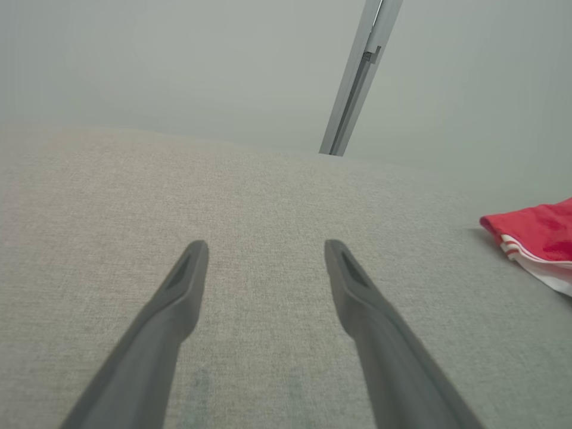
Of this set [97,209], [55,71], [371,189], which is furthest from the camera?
[55,71]

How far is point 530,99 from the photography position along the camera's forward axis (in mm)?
730

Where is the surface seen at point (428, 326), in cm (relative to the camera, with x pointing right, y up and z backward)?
(9.4, -7.5, -19.3)

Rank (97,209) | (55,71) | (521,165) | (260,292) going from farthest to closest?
(521,165) > (55,71) > (97,209) > (260,292)

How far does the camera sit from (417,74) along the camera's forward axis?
66.5 centimetres

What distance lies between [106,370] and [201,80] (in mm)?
627

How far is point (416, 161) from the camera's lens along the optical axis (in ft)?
2.570

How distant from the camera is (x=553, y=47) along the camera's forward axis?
2.189 ft

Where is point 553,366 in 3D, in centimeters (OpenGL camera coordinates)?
(18.3, -10.4, -19.4)

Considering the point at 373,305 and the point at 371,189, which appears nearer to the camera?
the point at 373,305

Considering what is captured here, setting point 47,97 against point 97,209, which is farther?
point 47,97

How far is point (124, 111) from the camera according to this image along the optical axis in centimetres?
59.5

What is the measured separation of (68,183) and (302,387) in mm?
244

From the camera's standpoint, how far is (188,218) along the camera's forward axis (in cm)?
23.0

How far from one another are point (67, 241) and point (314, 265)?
0.171 meters

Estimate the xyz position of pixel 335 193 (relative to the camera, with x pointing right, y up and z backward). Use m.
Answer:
(0.053, 0.022, -0.314)

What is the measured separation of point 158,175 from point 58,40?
46.7 centimetres

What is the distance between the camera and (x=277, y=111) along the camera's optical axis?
65.2 centimetres

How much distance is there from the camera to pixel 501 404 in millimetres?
165

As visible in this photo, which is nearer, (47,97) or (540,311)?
(540,311)

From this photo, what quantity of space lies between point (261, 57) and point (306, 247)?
496 millimetres

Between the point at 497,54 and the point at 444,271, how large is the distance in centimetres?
67.2

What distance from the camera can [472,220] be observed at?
0.328 metres
